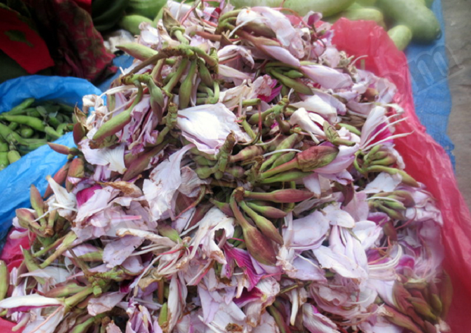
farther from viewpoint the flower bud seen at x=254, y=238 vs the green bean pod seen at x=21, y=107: green bean pod
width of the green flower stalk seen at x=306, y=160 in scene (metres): 0.013
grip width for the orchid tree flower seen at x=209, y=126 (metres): 0.031
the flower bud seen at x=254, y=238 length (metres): 0.051
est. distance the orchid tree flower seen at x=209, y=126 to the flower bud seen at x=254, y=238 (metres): 0.076
